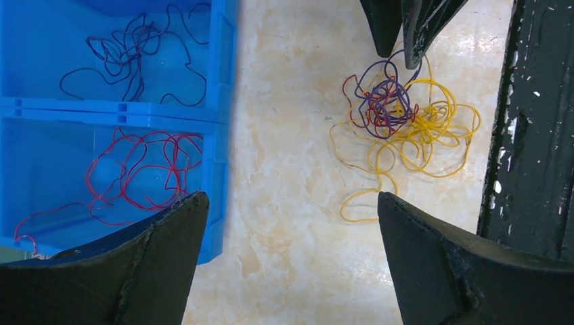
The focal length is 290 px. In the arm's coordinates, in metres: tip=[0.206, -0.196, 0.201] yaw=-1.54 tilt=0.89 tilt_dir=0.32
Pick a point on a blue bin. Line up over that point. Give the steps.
Blue bin: pixel (53, 140)
Going straight down, the gripper lands at: (347, 175)
Error right in the picture ~ -0.352 m
Error up in the picture ~ 0.040 m
Picture right, in the arm's axes = (cos(yaw), sin(yaw)) = (cos(-1.54), sin(-1.54)) = (0.031, -1.000)
Picture up, in the arm's axes = (-sin(yaw), cos(yaw)) = (1.000, 0.031)
Move = error right * picture right + error up * picture up = -0.352 * (0.031, -1.000) + 0.040 * (1.000, 0.031) = (0.029, 0.353) m
Target = tip + move = (0.206, -0.196) + (0.029, 0.353) = (0.235, 0.157) m
Length of the move = sqrt(0.029**2 + 0.353**2) = 0.354 m
Already lined up (within 0.02 m)? 0.354 >= 0.02, so no
